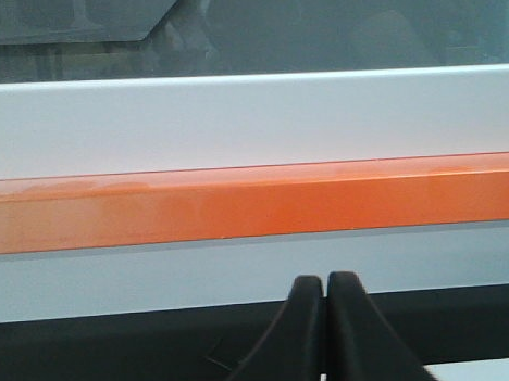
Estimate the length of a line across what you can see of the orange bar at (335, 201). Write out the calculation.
Physical span ≈ 2.8 cm
Edge pixels: (333, 163), (338, 229)
Span in pixels = √((338 - 333)² + (229 - 163)²) = 66 px
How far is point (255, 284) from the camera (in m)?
0.243
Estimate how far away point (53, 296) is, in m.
0.233
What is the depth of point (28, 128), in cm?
20.4
